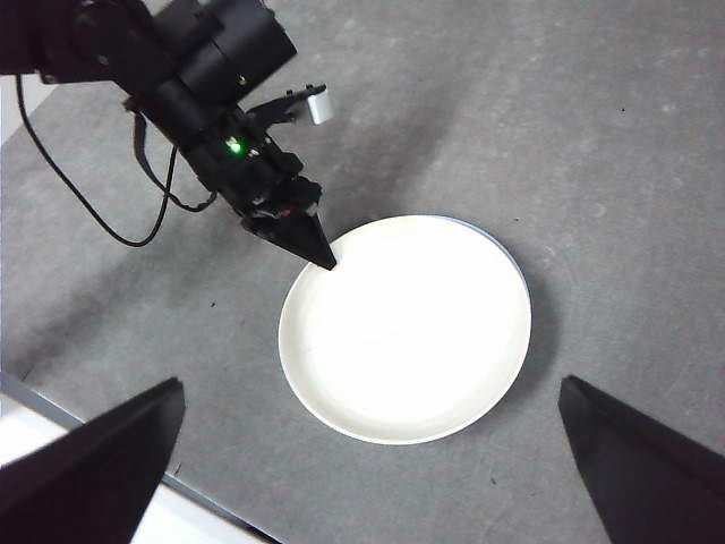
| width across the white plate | 21.5 cm |
